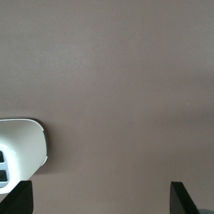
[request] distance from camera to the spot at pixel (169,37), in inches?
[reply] The spot at pixel (169,37) sits about 21.7 in away.
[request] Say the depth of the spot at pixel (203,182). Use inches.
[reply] Looks like 23.8 in.
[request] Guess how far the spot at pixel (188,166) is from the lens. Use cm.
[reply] Approximately 60.0 cm.
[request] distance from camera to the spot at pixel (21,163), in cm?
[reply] Approximately 47.9 cm.
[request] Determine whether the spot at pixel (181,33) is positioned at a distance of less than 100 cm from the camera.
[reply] Yes
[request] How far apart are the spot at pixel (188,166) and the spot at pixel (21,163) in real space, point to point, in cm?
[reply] I'd say 40.6 cm.
